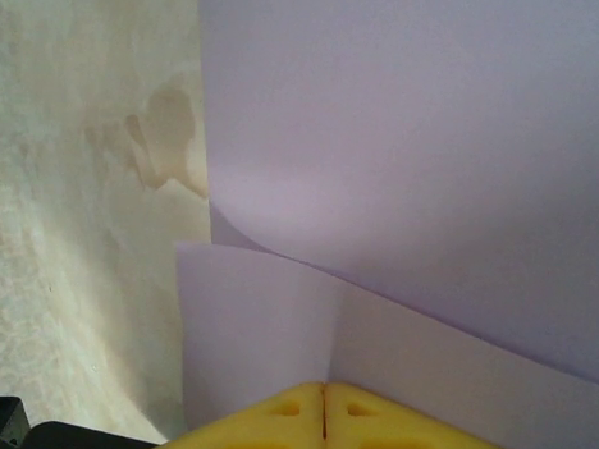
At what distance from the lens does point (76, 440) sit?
0.380 ft

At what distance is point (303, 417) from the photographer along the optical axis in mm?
77

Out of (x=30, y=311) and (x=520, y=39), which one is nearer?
(x=520, y=39)

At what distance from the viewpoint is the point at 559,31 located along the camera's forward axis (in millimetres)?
54

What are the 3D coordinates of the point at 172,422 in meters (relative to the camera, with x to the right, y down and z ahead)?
(-0.040, 0.063, 0.161)

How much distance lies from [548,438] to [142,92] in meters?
0.122

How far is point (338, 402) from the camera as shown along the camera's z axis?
0.267 feet

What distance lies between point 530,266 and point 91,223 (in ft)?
0.538

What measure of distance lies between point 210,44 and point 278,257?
0.048m

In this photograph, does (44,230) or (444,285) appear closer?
(444,285)

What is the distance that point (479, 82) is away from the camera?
0.062 meters

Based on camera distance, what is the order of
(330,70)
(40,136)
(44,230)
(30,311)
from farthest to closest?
(30,311) > (44,230) > (40,136) > (330,70)

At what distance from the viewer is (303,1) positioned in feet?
0.276

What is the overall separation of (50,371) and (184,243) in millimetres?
204

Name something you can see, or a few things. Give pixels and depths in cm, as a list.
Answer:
- counter (51, 164): 21.3 cm

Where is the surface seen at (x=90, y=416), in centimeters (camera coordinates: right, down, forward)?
(-9.6, 8.8, 23.5)

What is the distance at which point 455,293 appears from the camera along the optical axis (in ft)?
0.231

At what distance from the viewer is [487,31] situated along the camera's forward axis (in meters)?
0.060
